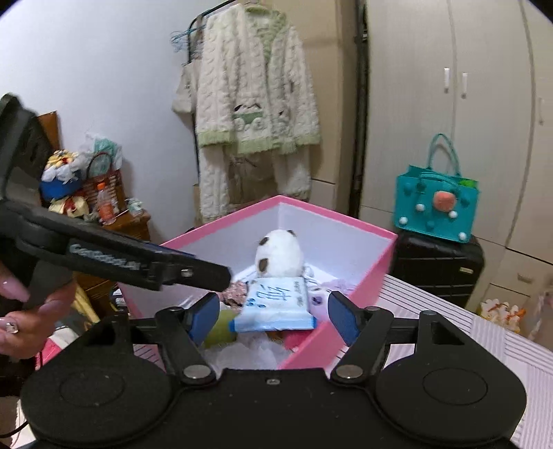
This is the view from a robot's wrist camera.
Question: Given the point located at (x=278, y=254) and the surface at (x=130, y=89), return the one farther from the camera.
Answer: The surface at (x=130, y=89)

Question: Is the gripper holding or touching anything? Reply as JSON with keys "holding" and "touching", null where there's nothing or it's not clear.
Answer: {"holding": null, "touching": null}

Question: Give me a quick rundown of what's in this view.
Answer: A pink-rimmed bin with a white interior holds a round white item with dark spots, a pale blue and white item and other odds and ends, on a white surface with a grid pattern. Behind it are a rack with light-coloured knitted clothes, tall pale cabinets and a teal handbag on a black case. Black gripper parts fill the bottom of the frame, and a hand holding a black device comes in from the left.

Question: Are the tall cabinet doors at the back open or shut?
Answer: Shut

